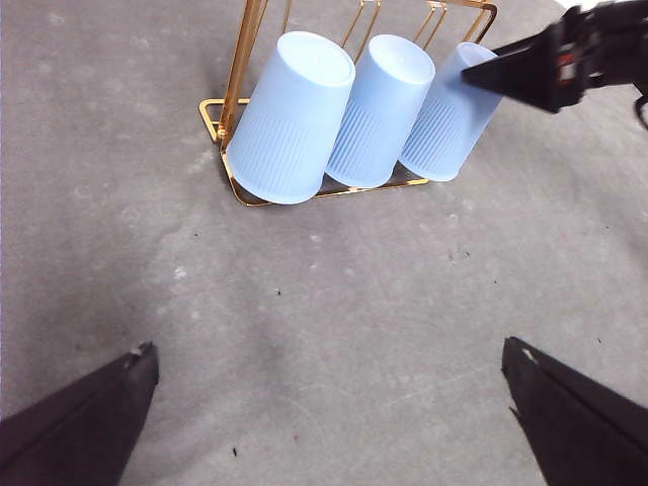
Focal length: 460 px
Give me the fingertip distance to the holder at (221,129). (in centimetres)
33.7
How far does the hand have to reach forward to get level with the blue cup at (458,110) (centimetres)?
30.4
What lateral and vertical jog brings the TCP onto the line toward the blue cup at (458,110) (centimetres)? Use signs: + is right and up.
10.7, 4.0
